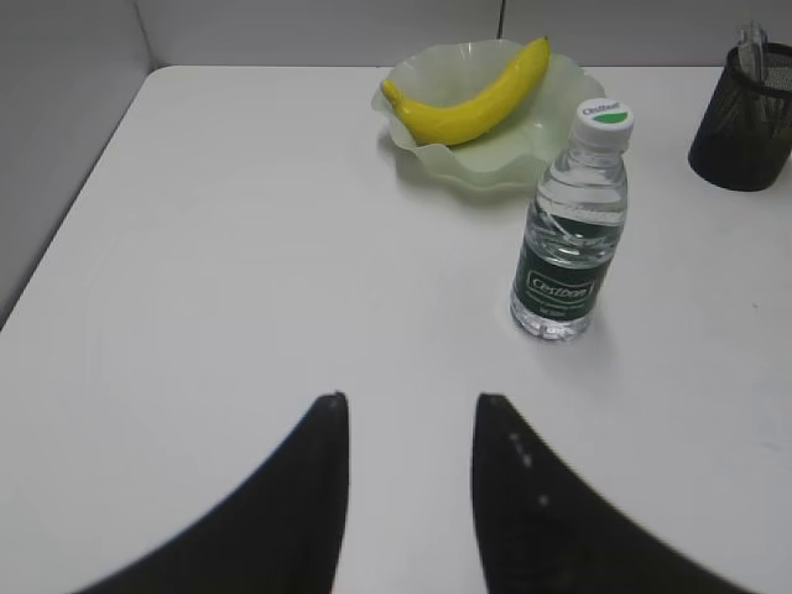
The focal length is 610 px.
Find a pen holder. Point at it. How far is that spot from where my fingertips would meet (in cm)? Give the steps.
Where the fingertips would meet: pixel (410, 453), depth ≈ 12.0 cm
Pen holder: pixel (743, 124), depth ≈ 51.2 cm
Ahead = object depth - fingertip depth = 51.2 - 12.0 = 39.2 cm
Right of the fingertips ≈ 28.6 cm
Down from the fingertips ≈ -16.0 cm
Total distance = √(ahead² + right² + down²) = √(39.2² + 28.6² + (-16.0)²) = 51.1 cm
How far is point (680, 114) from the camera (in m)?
0.634
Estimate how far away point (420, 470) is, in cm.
36.9
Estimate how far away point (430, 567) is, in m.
0.333
